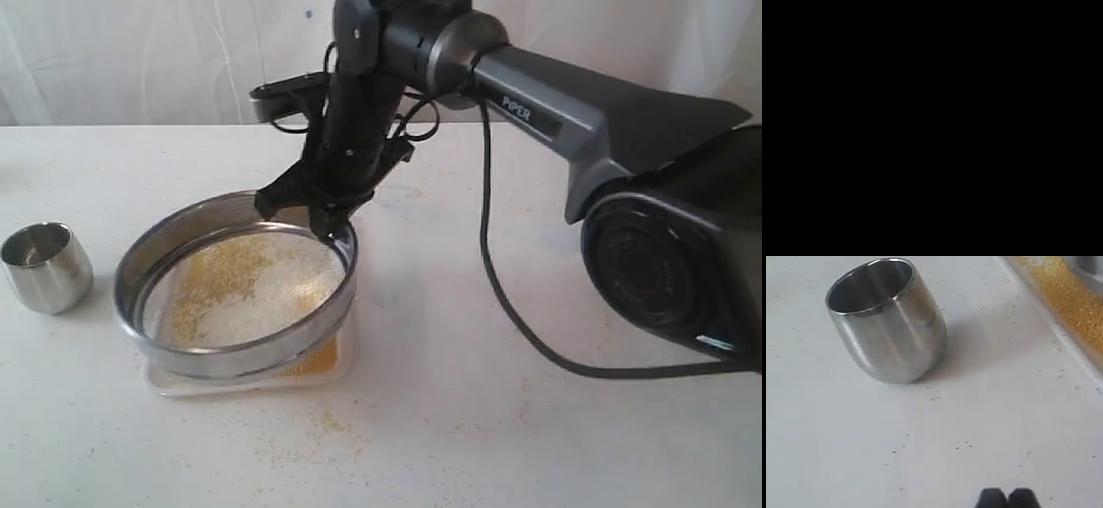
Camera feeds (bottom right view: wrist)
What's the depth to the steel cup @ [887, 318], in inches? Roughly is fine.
~13 in
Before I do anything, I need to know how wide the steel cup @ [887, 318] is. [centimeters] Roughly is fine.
~7 cm
